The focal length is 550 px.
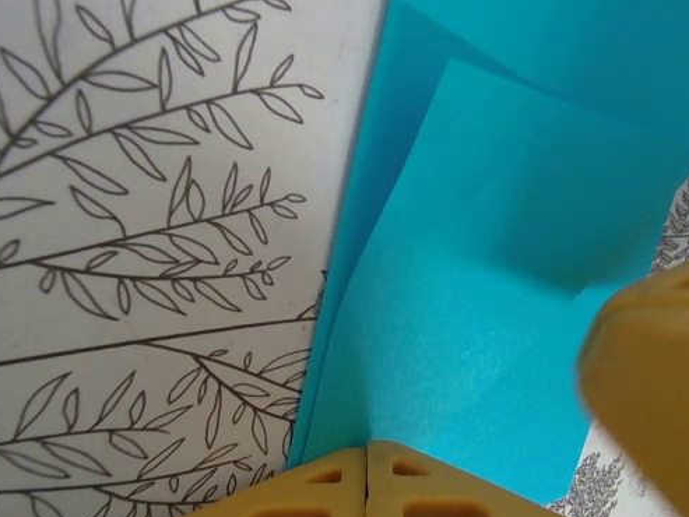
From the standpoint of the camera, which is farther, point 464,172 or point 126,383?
point 464,172

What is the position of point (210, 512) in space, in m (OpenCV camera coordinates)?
(-0.017, 0.032, 0.069)

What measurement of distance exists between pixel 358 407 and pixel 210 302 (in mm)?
33

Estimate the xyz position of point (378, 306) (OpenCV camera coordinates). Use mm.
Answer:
(5, 7, 83)

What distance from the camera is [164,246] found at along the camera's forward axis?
6.1cm

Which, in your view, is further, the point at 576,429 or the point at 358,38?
the point at 576,429

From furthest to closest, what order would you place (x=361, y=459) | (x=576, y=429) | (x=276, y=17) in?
(x=576, y=429)
(x=361, y=459)
(x=276, y=17)

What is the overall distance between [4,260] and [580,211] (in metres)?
0.095

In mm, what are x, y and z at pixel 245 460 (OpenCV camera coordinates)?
(-14, 29, 78)

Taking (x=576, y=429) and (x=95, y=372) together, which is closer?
(x=95, y=372)

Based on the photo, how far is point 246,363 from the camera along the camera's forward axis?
7.3 centimetres

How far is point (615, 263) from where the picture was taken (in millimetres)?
121

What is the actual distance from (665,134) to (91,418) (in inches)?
4.75

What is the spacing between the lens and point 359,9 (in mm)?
66

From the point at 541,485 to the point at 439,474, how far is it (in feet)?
0.238

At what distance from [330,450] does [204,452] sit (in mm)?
22

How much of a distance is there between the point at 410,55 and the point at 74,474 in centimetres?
6.6

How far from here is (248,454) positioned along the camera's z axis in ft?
0.257

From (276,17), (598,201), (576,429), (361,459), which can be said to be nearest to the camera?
(276,17)

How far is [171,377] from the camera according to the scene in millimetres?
67

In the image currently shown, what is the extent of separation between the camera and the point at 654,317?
0.071m

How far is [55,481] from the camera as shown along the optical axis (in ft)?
0.206

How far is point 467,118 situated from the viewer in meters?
0.081
